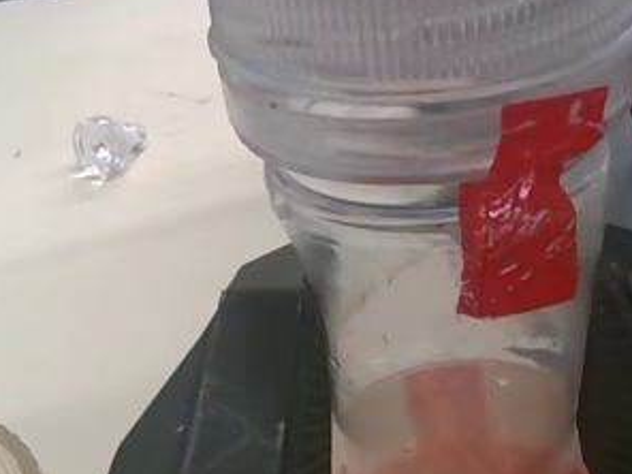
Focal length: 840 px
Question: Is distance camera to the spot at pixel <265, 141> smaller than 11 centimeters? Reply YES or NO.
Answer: YES

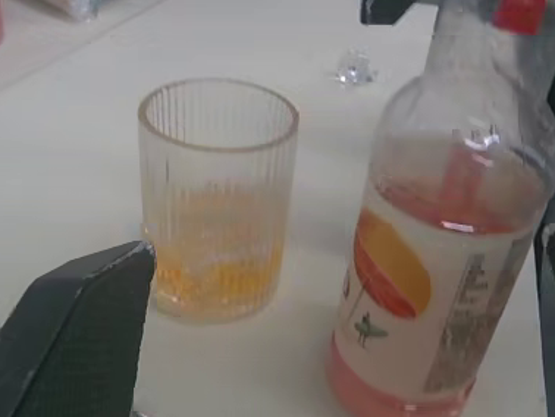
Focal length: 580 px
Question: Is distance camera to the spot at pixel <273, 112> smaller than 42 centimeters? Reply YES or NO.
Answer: YES

